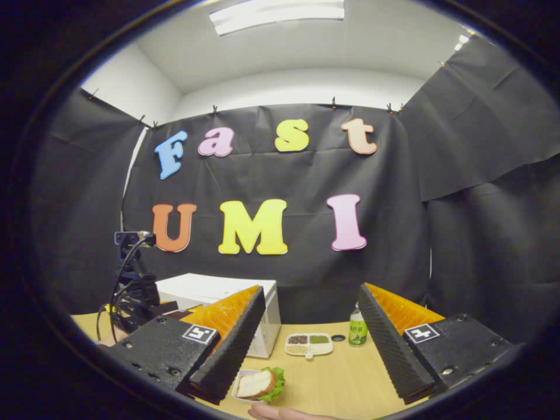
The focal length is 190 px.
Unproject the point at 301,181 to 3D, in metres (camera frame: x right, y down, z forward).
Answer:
(0.107, -0.160, 0.920)

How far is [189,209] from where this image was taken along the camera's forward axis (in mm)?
952

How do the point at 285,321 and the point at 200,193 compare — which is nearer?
the point at 285,321

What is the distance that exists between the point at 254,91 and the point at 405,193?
1.560 m

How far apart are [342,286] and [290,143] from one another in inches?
34.74

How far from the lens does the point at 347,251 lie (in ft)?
2.682

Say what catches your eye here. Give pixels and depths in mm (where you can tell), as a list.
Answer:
- microwave (205,287): 582 mm
- small white dish (240,394)
- divided snack dish (308,345): 471 mm
- bottle (358,332): 426 mm

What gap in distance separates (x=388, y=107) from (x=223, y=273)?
1579mm

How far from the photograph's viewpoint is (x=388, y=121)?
90.6cm

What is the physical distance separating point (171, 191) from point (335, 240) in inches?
38.27

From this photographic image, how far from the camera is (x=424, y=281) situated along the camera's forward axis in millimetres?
683

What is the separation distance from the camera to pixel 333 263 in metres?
0.807

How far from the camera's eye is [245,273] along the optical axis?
0.858 m

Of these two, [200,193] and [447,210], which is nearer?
[447,210]

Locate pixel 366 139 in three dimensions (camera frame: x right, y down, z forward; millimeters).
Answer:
(482, -466, 921)

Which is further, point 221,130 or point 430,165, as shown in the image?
point 221,130

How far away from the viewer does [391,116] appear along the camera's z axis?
3.002ft

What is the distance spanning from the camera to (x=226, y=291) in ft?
1.820
